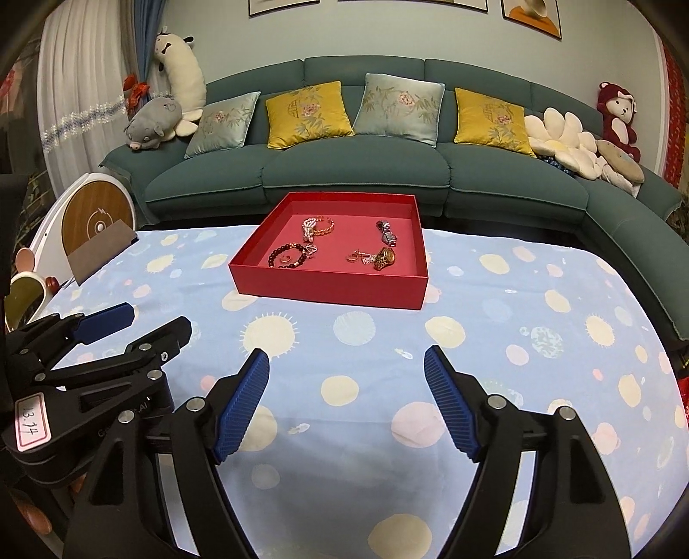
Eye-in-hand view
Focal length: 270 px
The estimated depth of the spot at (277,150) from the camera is 109.4 cm.
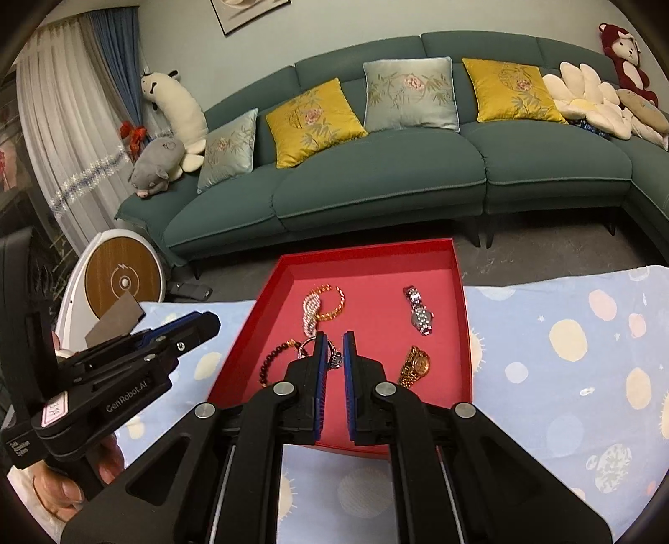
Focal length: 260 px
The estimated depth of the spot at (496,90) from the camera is 70.8 cm.
